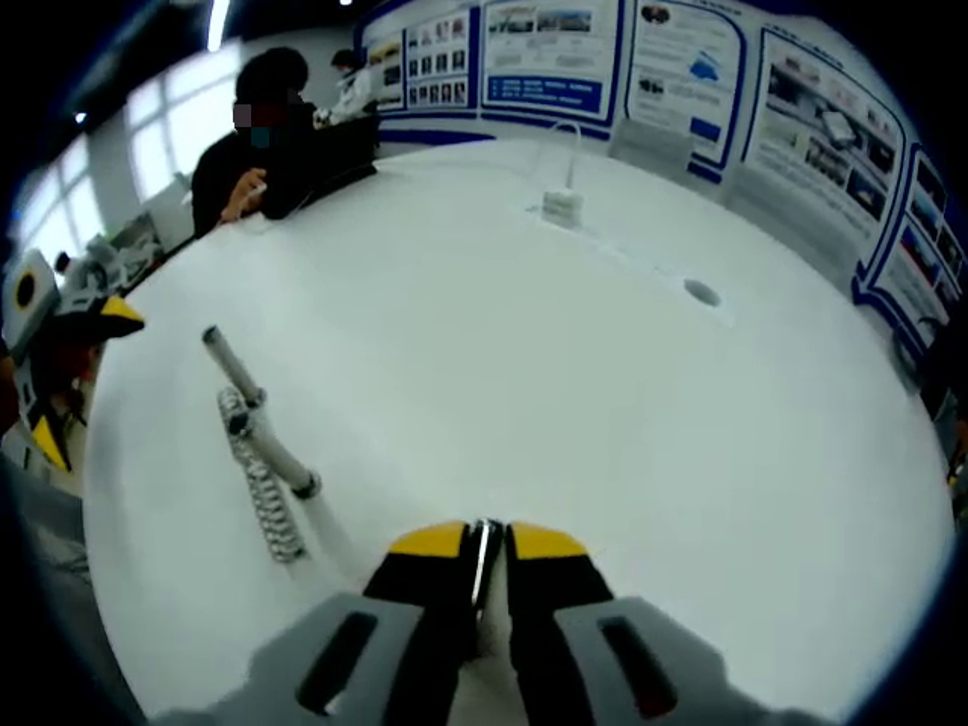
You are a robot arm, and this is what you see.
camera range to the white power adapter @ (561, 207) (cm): 29.2
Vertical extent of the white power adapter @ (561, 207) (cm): 4.0
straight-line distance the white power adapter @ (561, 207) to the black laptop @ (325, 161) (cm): 40.0
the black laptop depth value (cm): 38.7
